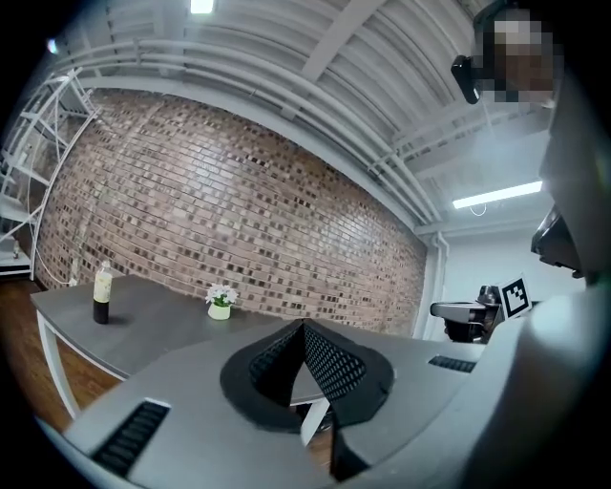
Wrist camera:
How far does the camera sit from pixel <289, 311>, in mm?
1175

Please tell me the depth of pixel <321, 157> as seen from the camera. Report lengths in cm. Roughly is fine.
146

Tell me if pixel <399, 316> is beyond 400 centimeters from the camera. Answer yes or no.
No.

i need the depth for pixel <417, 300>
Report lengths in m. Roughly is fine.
2.39

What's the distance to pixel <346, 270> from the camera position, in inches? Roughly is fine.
59

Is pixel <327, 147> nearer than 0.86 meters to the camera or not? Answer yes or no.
No.

